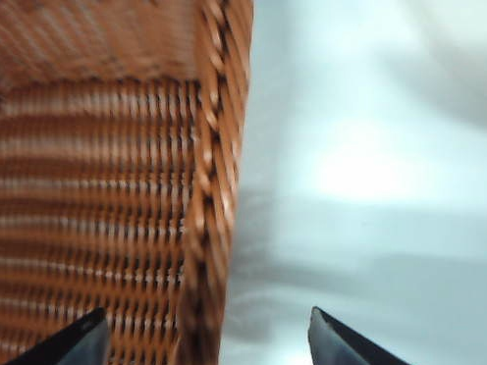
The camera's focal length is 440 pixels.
**Before grasping the basket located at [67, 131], what lateral and vertical alignment move is needed?
(A) left 3 inches / up 2 inches
(B) right 3 inches / up 2 inches
(C) left 3 inches / down 2 inches
(D) right 3 inches / down 2 inches**
A

**2 inches forward along the gripper axis — would that still leave it short of the basket?
(A) Yes
(B) No**
A

